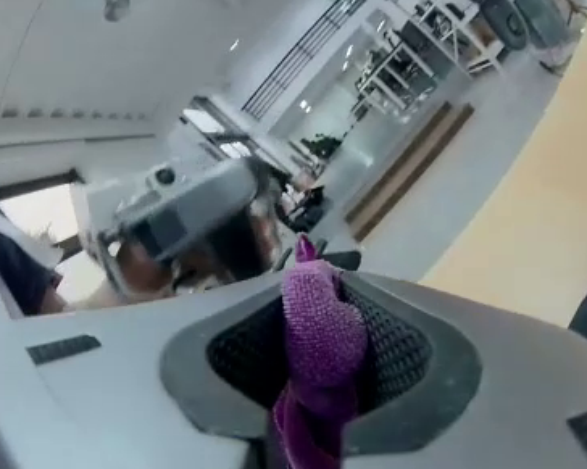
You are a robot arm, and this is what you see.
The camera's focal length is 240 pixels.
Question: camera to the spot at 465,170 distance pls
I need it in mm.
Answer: 1575

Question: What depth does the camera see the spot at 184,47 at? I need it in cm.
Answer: 212.7

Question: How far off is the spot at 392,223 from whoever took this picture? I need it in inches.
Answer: 84.0

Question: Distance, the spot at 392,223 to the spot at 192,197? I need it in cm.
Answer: 221.1

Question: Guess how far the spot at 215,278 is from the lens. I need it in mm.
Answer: 206

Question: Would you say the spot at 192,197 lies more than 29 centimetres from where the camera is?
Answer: No.

